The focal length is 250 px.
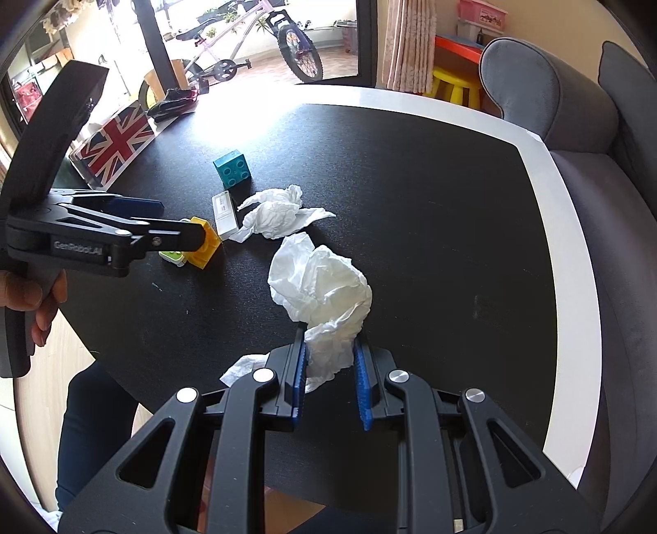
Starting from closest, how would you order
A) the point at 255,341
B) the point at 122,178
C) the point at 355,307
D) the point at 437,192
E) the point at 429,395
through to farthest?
the point at 429,395
the point at 355,307
the point at 255,341
the point at 437,192
the point at 122,178

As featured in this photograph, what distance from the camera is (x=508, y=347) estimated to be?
148mm

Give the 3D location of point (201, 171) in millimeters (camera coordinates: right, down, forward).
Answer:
(-162, -121, 279)

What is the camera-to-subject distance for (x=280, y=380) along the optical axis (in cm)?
7.9

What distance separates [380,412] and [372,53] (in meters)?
1.57

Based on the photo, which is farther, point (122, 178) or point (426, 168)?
point (122, 178)

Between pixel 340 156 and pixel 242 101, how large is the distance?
286 millimetres

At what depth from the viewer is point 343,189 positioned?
0.23 meters

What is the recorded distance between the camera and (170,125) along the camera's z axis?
39.0 centimetres

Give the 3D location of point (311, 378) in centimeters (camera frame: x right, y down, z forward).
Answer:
(-0.8, 5.4, 11.3)

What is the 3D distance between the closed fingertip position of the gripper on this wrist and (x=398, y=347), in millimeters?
58

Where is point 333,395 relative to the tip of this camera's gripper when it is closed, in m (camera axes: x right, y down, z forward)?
(0.002, 0.046, 0.018)

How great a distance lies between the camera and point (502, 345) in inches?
5.89

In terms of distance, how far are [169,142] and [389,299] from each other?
43.8cm

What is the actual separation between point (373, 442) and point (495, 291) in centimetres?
14.6

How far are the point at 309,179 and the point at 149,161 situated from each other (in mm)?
308

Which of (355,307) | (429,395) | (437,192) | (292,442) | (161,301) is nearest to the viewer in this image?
(429,395)

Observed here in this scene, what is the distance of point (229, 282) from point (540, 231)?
31.0 centimetres

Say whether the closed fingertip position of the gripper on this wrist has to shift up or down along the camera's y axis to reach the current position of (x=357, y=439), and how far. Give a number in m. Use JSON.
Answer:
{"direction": "down", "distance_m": 0.072}

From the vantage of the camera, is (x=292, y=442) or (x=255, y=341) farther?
(x=255, y=341)

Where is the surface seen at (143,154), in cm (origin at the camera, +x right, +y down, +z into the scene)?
(-34.4, -20.8, 34.3)

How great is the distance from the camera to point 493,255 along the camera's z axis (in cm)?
18.8

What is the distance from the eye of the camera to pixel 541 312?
0.514 feet

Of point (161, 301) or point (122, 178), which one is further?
point (122, 178)

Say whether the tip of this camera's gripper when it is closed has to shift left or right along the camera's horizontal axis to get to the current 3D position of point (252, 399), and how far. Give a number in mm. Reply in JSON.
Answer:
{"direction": "left", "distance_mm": 24}

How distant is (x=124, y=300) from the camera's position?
193 mm

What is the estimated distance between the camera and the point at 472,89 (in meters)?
0.88
